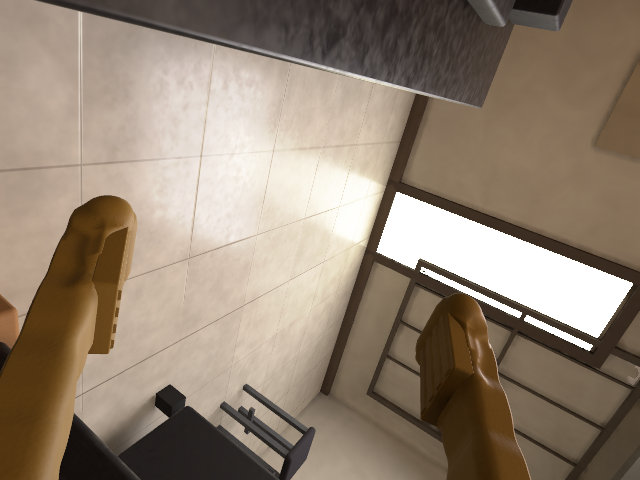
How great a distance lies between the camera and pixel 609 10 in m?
3.038

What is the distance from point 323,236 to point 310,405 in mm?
2843

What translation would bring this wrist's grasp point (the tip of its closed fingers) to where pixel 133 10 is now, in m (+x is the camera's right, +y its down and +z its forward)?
(-0.210, -0.286, 0.330)

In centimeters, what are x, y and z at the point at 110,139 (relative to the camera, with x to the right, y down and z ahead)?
(-76.1, -36.5, 142.9)

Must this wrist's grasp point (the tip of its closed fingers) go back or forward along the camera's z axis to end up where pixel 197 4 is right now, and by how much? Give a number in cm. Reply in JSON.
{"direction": "forward", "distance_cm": 39.7}

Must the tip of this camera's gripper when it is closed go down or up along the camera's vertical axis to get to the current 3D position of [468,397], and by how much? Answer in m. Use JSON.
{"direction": "down", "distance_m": 0.025}

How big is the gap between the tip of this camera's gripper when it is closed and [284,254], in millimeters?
2800

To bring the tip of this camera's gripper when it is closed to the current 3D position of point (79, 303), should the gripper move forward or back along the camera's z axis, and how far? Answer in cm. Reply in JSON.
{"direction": "back", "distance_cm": 5.3}

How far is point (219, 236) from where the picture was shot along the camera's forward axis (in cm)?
218.8

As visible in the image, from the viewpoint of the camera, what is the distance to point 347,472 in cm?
443.6

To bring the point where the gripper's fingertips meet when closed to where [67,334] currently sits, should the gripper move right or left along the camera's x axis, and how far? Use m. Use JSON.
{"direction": "left", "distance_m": 0.038}

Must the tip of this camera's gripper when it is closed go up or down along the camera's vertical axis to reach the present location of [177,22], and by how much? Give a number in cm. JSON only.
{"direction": "up", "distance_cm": 30.1}

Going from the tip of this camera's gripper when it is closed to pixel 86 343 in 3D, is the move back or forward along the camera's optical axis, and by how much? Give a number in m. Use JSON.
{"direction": "back", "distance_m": 0.051}

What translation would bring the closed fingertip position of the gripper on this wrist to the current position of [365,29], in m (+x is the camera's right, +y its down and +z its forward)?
(0.116, -0.505, 0.782)

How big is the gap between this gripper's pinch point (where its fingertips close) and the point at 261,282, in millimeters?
2713

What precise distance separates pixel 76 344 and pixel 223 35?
61.5 cm

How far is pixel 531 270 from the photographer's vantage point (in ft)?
12.254

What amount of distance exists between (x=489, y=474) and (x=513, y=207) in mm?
4061

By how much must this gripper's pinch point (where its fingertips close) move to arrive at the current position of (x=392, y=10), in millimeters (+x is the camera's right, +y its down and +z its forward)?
(192, -591, 853)

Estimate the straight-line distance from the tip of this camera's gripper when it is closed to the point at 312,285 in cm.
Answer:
352.2
